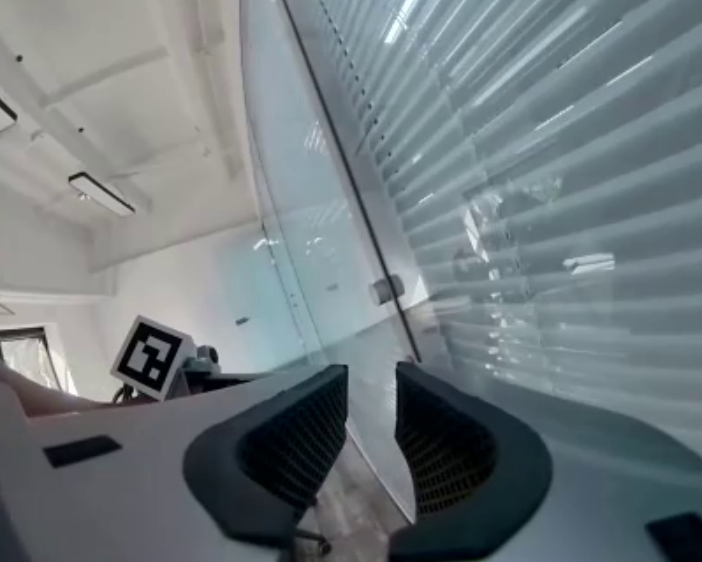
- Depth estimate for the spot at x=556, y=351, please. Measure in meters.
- about 0.170 m
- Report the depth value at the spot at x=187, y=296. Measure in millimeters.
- about 4037 mm
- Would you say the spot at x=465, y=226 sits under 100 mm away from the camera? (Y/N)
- N
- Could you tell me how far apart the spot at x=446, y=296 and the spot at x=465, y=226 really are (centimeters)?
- about 9.2 cm
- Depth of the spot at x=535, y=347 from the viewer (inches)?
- about 7.5 in
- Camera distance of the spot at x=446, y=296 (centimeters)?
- about 28.4 cm
